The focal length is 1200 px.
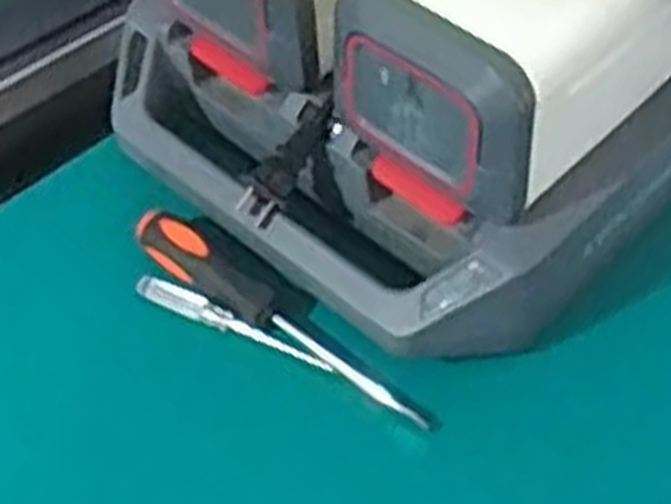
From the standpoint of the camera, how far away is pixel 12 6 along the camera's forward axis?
72.2cm

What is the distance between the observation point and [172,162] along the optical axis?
26.15 inches

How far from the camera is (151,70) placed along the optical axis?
66.4cm

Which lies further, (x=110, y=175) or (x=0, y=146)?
(x=0, y=146)

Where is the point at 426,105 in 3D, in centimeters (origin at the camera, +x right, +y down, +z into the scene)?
(4.0, -6.5, 53.1)

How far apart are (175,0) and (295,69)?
0.081 meters

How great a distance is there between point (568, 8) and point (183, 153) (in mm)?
240

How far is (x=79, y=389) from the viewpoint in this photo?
2.001 feet

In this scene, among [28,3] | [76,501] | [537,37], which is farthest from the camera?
[28,3]

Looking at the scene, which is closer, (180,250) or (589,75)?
(589,75)

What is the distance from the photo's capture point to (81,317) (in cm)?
62.2

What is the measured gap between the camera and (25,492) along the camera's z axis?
0.587 metres

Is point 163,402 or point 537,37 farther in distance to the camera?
point 163,402

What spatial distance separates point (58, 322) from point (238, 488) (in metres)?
0.124

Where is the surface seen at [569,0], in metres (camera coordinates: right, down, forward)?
(0.103, -0.111, 0.521)

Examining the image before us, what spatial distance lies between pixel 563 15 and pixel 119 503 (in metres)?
0.308

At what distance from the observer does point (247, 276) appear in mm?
629

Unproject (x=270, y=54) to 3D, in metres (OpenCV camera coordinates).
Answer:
(-0.032, -0.098, 0.599)

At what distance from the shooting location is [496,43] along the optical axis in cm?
51.3

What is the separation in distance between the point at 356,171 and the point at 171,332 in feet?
0.412

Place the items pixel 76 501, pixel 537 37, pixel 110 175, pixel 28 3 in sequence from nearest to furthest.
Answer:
pixel 537 37 < pixel 76 501 < pixel 110 175 < pixel 28 3

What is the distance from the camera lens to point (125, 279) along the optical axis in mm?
634

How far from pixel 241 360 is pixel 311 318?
0.041 meters
